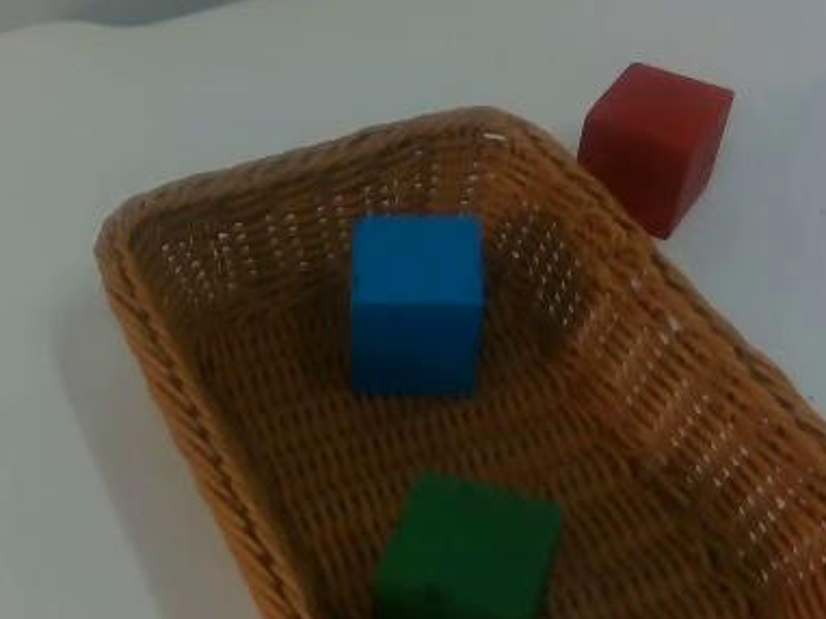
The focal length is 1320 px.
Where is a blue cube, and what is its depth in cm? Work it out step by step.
Location: (416, 301)
Opposite edges: (418, 215), (418, 394)
Size in the image = 394 - 215 = 179 px
Real size ≈ 7.0 cm
Distance = focal length × real size / size in the image = 1320 × 7.0 / 179 = 51.6 cm
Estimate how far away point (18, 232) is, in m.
0.63
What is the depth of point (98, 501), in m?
0.51
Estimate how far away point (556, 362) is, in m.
0.54
